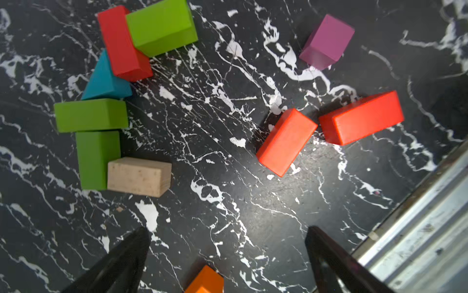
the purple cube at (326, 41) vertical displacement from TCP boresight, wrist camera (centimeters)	up by 9.8
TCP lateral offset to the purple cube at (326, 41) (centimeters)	right by 8.8
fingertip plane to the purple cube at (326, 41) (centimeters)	10.7
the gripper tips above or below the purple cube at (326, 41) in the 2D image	below
